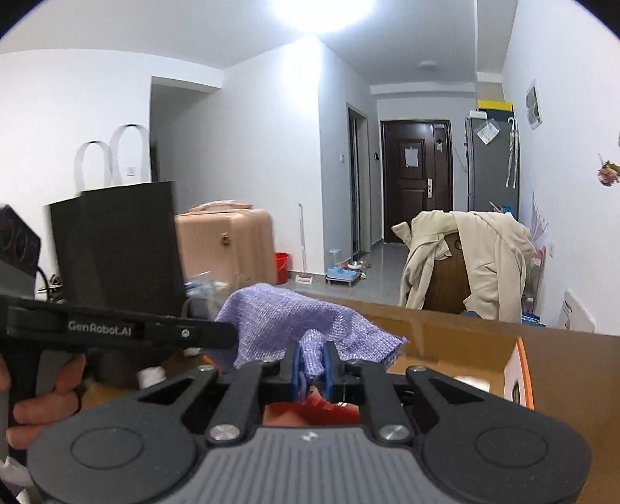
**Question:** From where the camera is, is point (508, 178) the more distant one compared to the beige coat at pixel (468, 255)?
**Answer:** Yep.

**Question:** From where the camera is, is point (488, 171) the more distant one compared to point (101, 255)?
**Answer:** Yep.

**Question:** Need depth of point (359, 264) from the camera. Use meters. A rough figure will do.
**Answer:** 3.3 m.

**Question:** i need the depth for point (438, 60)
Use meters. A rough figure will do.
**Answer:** 2.5 m.

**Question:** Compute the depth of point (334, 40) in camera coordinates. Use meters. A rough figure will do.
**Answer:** 2.3 m.

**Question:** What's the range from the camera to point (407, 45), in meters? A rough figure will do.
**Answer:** 2.3 m.

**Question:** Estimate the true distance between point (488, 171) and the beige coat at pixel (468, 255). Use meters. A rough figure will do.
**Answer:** 2.0 m.

